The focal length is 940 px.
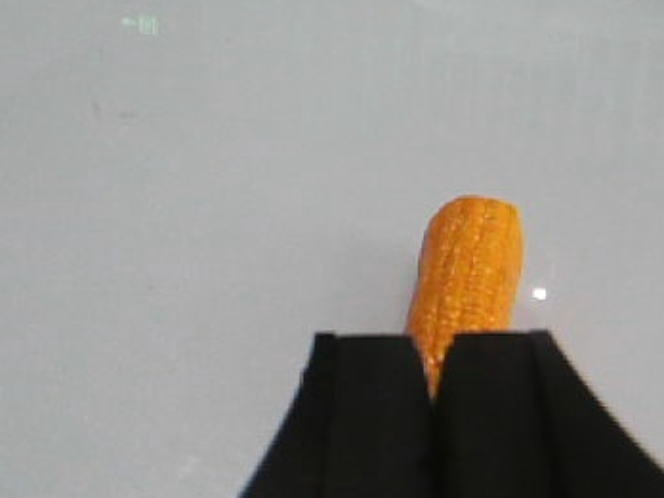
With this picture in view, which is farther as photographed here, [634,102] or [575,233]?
[634,102]

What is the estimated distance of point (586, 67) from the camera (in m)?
0.66

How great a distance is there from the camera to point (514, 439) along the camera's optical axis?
0.09 m

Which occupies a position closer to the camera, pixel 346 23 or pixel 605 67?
pixel 605 67

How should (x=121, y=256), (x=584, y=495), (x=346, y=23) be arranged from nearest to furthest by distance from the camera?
(x=584, y=495) → (x=121, y=256) → (x=346, y=23)

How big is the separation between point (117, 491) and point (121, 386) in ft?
0.17

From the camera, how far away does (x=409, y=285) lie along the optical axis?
439mm

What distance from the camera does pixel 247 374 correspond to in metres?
0.39

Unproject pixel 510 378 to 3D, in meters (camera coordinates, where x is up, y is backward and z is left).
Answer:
(-0.014, -0.104, -0.020)

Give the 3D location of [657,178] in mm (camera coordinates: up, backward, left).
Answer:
(40, -527, -187)

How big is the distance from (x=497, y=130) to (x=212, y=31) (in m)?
0.25

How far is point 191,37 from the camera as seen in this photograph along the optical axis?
692mm

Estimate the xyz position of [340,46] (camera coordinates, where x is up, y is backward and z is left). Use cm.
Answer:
(14.9, -68.6, -0.6)

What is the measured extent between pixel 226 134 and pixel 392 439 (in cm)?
48.4

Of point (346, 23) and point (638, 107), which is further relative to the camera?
point (346, 23)

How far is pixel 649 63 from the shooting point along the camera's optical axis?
2.213ft

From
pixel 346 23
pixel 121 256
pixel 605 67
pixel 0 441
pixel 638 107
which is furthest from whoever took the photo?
pixel 346 23

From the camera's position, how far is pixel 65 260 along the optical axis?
0.45 metres

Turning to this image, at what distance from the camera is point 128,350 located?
15.79 inches

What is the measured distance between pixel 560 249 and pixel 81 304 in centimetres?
22.7

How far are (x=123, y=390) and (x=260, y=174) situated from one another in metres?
0.17

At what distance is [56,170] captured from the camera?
52.3 centimetres

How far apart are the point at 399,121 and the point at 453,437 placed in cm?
50.0
